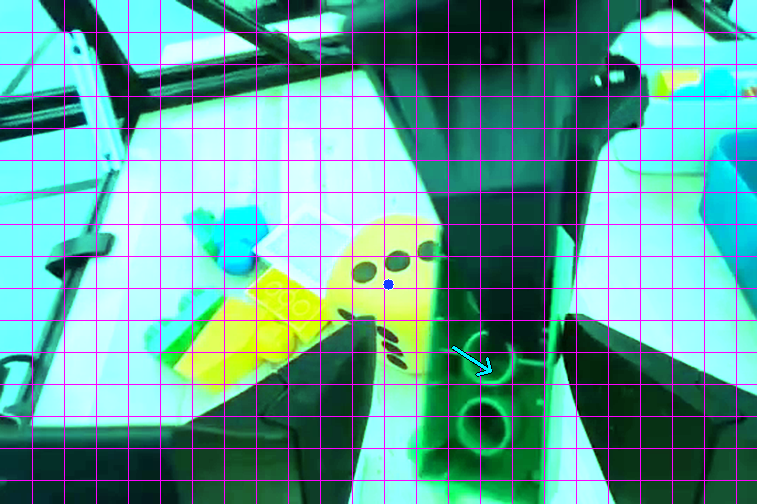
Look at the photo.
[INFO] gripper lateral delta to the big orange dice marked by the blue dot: left by 32 millimetres
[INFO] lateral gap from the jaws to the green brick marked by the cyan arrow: right by 6 millimetres
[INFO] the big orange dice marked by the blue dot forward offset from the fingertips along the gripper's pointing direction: 153 millimetres
